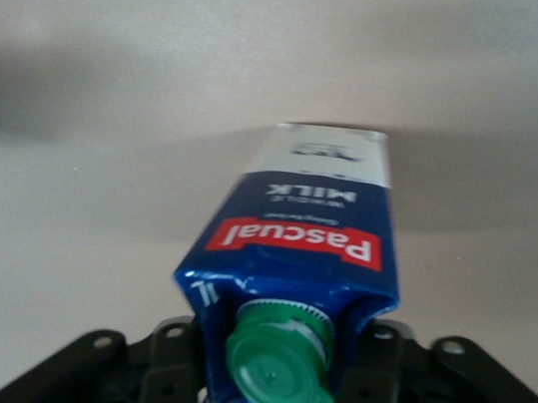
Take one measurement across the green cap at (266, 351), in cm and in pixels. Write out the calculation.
True size ≈ 3.1 cm
Endpoints: (226, 351), (331, 351)
Size in the image = 331 - 226 = 105 px
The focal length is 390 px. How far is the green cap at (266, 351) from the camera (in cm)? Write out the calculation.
Depth = focal length · true size / size in the image = 390 · 3.1 / 105 = 11.5 cm
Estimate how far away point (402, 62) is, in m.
0.268
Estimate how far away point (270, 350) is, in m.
0.108
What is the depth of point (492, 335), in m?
0.335
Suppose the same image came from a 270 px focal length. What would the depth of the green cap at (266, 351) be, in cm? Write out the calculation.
Depth = focal length · true size / size in the image = 270 · 3.1 / 105 = 8.0 cm
